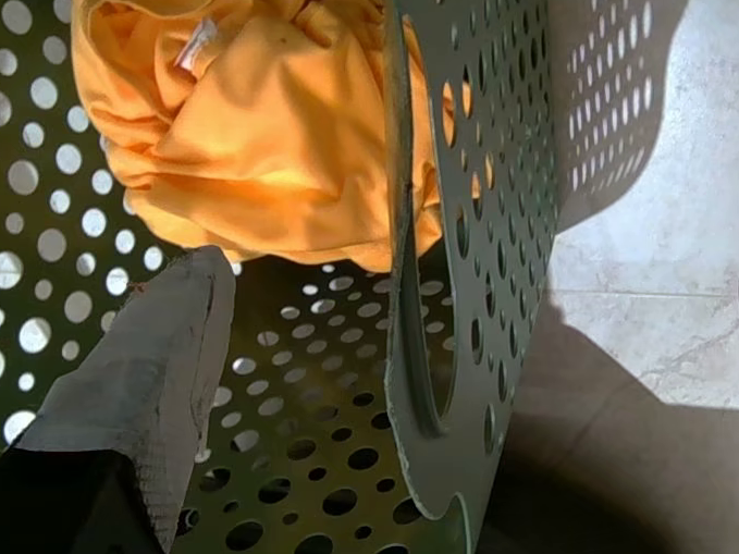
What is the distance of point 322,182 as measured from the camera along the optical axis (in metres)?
0.323

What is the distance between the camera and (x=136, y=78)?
0.335 m

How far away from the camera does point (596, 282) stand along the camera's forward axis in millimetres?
511

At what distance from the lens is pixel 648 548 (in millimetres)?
563

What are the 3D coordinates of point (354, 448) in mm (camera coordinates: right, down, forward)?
(-9, 96, 391)

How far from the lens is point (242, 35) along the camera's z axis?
31.2 centimetres

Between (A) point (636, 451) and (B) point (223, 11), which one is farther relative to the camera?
(A) point (636, 451)

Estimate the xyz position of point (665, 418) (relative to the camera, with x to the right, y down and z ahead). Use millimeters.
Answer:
(233, 112, 535)

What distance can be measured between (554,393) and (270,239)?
32.6cm

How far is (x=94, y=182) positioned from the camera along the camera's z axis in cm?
41.3

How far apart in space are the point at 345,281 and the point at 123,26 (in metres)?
0.255

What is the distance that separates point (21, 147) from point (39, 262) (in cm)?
6.1

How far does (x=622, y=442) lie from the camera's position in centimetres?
56.3

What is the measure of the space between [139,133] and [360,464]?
207 millimetres

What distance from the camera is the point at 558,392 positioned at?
57.1 cm

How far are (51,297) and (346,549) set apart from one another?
21.2 cm

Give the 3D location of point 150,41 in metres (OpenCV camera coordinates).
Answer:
(-0.100, -0.108, 0.333)

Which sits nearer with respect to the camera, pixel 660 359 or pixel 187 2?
pixel 187 2

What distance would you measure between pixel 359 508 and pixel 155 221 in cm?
18.7

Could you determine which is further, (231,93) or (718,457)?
(718,457)

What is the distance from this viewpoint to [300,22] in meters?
0.325
